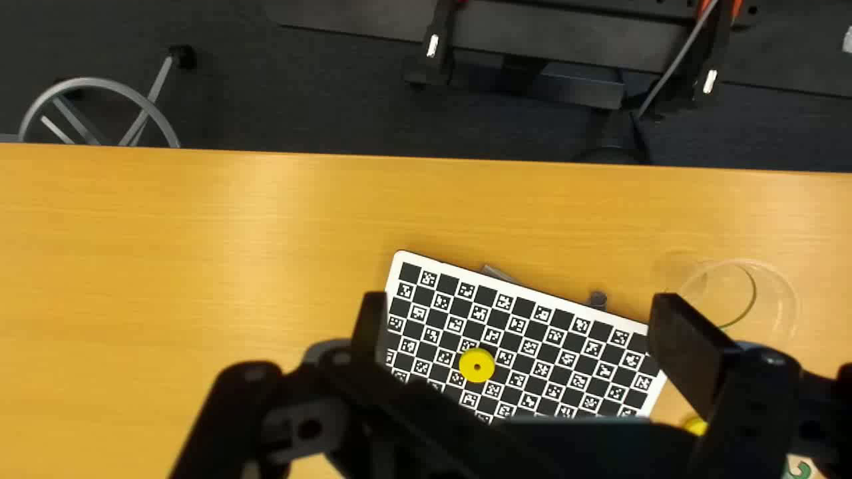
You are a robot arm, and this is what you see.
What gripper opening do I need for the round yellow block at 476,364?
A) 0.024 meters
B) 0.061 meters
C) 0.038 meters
C
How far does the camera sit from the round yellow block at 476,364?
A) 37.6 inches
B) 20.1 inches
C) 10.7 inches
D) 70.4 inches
B
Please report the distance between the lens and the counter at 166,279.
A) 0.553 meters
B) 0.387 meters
A
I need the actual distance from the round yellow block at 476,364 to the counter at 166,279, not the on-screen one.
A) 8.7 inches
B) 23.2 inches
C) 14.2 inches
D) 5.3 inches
C
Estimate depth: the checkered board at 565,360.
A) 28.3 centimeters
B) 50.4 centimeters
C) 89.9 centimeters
B
